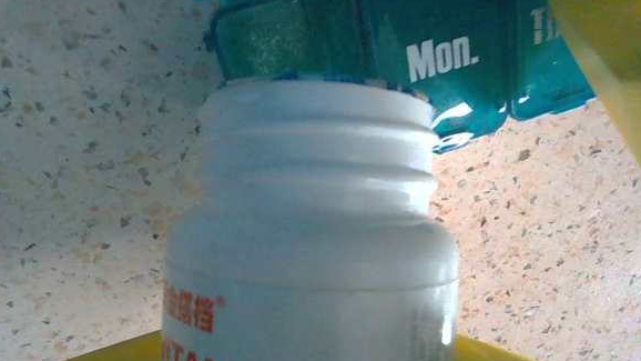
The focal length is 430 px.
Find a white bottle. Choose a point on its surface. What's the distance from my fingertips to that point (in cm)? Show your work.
Where the fingertips would meet: pixel (296, 347), depth: about 9.3 cm
White bottle: pixel (311, 289), depth: about 4.6 cm
Forward = object depth - fingertip depth = 4.6 - 9.3 = -4.7 cm
Right of the fingertips: about 0.1 cm
Down from the fingertips: about -2.3 cm
Straight-line distance = sqrt(forward^2 + right^2 + down^2) = sqrt((-4.7)^2 + 0.1^2 + (-2.3)^2) = 5.2 cm
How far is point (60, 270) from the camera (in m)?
0.112
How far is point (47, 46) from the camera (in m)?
0.091
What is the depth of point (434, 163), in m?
0.120
